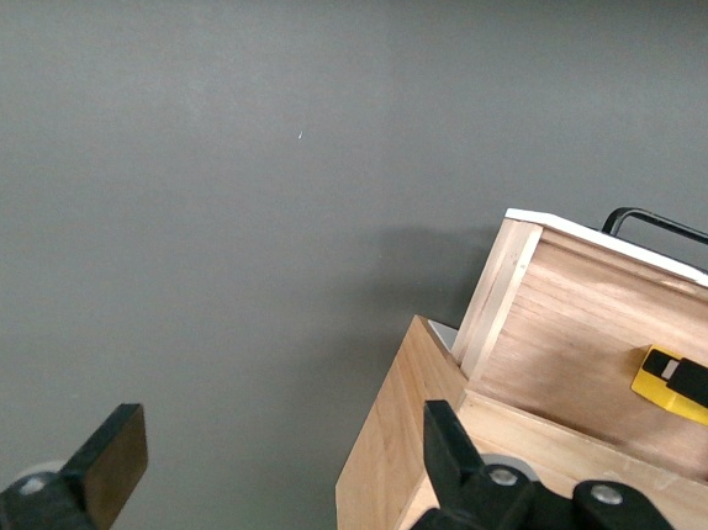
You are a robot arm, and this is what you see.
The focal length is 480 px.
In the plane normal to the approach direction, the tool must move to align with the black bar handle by 27 centimeters right and 7 centimeters up.
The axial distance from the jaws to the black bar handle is 25 centimeters.
